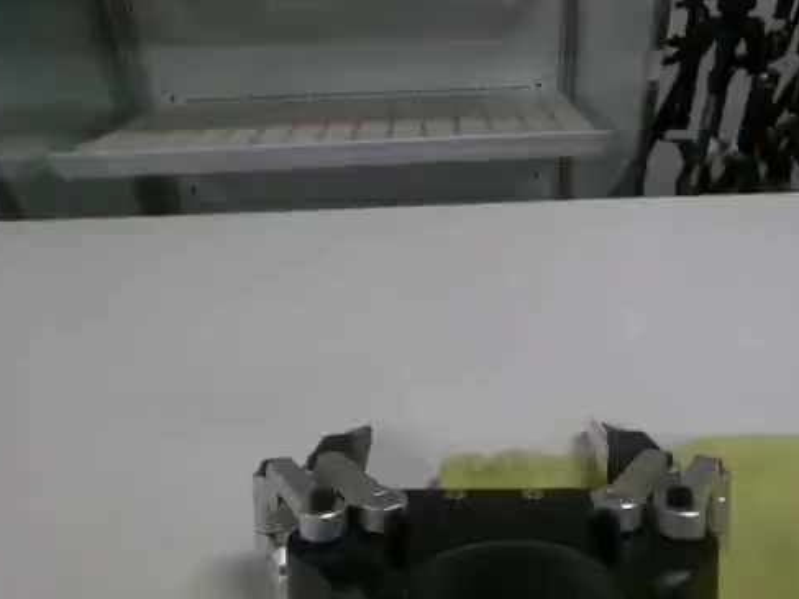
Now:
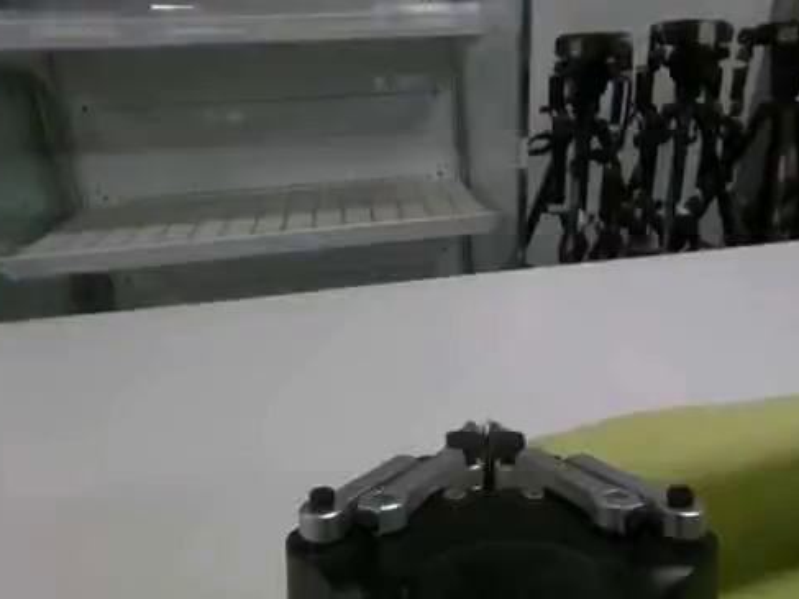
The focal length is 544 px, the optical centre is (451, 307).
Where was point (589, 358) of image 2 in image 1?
[783, 339]
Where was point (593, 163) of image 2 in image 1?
[740, 74]
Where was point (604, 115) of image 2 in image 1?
[761, 12]
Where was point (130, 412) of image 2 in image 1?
[104, 357]
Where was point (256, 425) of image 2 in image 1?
[267, 398]
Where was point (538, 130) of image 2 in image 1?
[671, 32]
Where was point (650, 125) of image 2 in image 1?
out of view
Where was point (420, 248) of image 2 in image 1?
[509, 173]
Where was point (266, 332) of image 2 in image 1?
[307, 257]
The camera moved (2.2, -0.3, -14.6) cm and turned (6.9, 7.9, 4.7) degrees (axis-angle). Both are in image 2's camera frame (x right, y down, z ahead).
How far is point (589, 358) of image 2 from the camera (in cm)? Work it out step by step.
In image 1: (783, 339)
Lens distortion: small
With the camera's turn undone = (783, 339) rotated by (-6.9, -7.9, -4.7) degrees = (694, 378)
Parallax in x = 694 - 589 = 105 px
Pixels from centre = 694 - 451 = 243 px
Depth = (focal length · move right - pixels from centre · move ahead) / parallax = (544 · 2.2 - 243 · (-14.6)) / 105 = (1196.8 - (-3547.8)) / 105 = 4744.6 / 105 = 45.2 cm
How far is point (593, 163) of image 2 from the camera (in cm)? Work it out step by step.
In image 1: (740, 74)
Lens distortion: small
With the camera's turn undone = (740, 74) rotated by (-6.9, -7.9, -4.7) degrees = (625, 141)
Parallax in x = 625 - 593 = 32 px
Pixels from centre = 625 - 451 = 174 px
Depth = (focal length · move right - pixels from centre · move ahead) / parallax = (544 · 2.2 - 174 · (-14.6)) / 32 = (1196.8 - (-2540.4)) / 32 = 3737.2 / 32 = 116.8 cm
